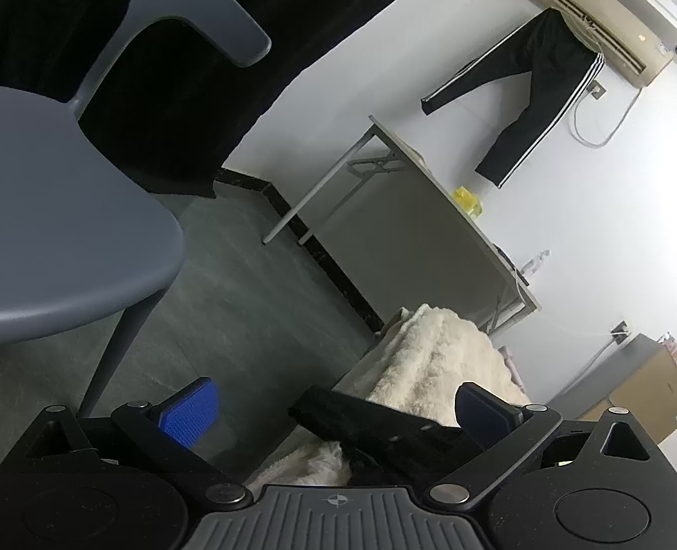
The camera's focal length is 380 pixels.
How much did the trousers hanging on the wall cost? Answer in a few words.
Can't tell from the photo.
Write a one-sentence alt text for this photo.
A tilted view from a gripper shows a room with a grey chair, a table against a white wall, a fluffy cream blanket and dark trousers hanging up.
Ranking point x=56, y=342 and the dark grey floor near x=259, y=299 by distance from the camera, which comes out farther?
The dark grey floor near x=259, y=299
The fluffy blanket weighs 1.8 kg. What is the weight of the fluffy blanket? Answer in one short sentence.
The fluffy blanket weighs 1.8 kg.
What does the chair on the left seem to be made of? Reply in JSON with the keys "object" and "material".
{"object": "chair", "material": "plastic"}
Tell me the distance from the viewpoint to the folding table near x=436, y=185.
1.34 m
